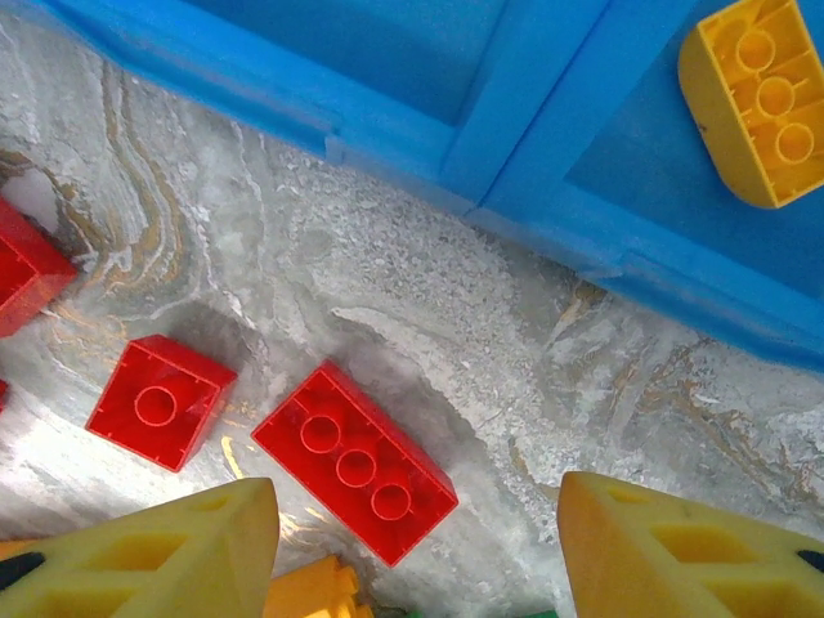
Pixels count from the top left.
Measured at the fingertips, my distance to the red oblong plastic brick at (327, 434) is 78 mm.
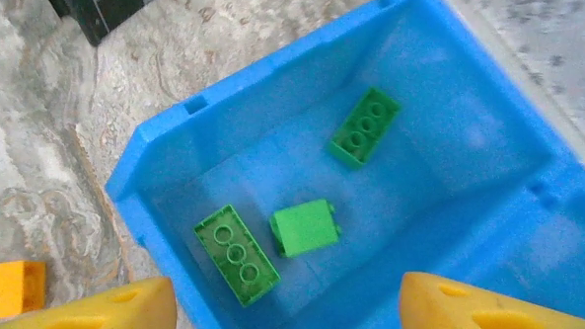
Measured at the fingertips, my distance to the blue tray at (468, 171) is 237 mm.
